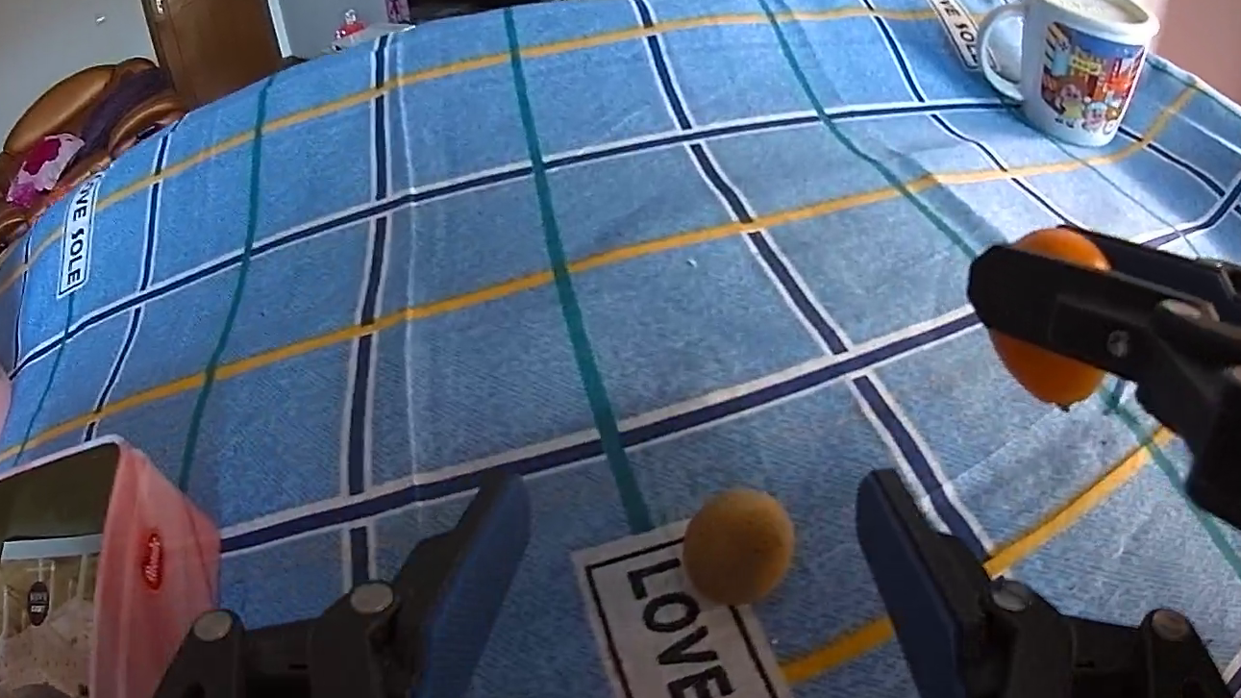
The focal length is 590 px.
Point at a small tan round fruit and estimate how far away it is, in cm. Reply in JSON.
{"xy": [735, 543], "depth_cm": 12.3}
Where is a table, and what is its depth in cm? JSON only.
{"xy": [514, 248], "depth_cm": 22.9}
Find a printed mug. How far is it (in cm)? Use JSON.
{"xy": [1078, 63], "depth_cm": 27.2}
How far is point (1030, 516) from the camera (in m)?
0.14
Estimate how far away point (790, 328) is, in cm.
19.4
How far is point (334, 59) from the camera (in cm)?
27.2
